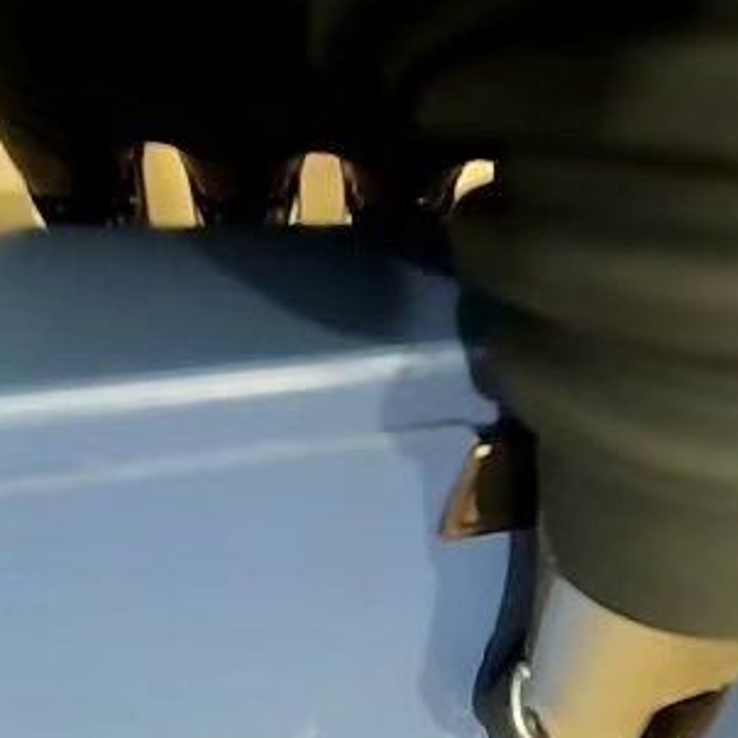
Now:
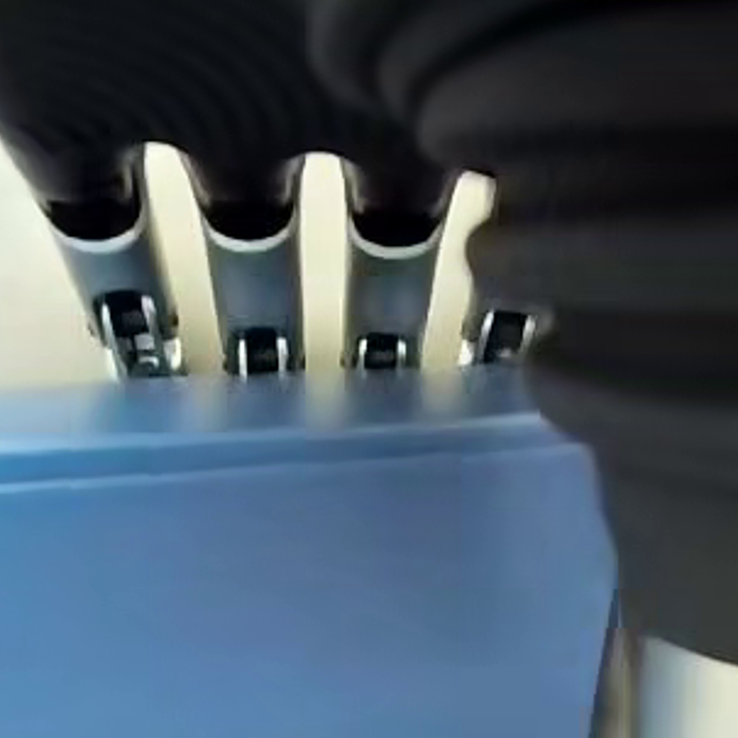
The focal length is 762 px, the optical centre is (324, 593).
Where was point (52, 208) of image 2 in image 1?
on the gripper
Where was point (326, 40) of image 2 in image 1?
on the gripper
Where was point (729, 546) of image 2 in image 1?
on the gripper
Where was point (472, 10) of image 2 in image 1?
on the gripper
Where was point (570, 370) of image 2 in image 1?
on the gripper
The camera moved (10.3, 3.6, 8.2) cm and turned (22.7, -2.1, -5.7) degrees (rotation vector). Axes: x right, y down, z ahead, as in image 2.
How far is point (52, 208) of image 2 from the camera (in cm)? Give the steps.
Match in image 1: it moves with the camera, so can't triangulate
Depth by eye ≈ 10.1 cm
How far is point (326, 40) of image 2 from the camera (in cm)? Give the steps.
Match in image 1: it moves with the camera, so can't triangulate
Depth by eye ≈ 5.6 cm
